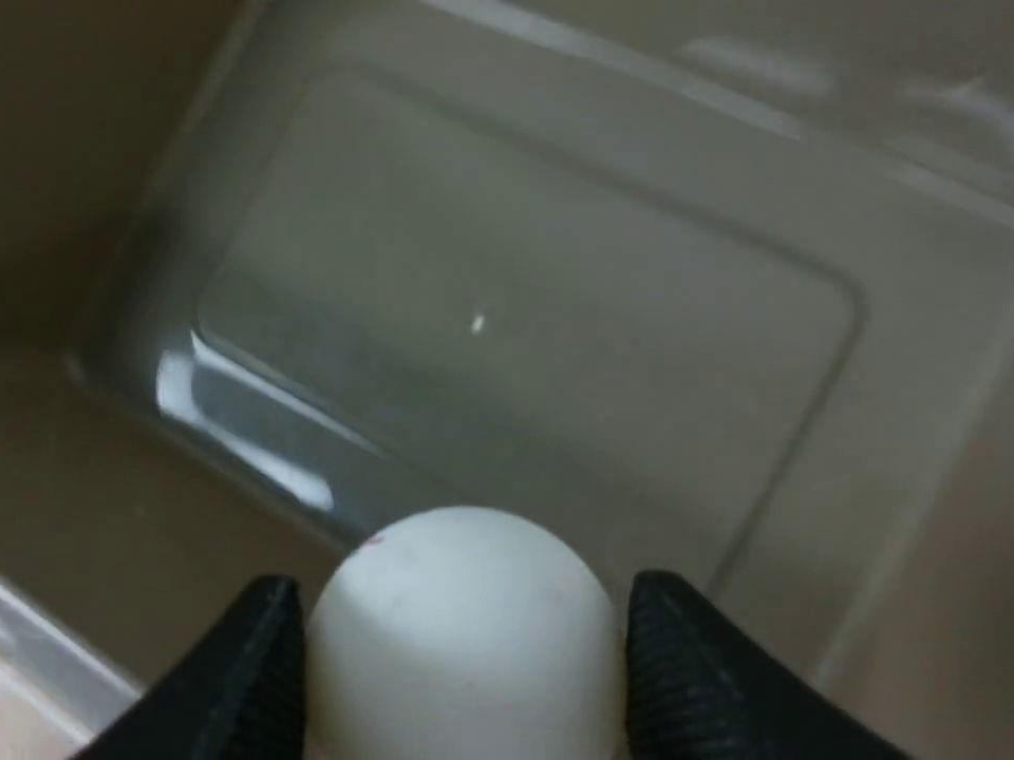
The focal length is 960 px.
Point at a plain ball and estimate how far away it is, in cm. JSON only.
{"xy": [465, 640], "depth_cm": 9.8}
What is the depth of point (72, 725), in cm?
29.0
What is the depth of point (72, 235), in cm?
28.9
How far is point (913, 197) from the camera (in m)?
0.239
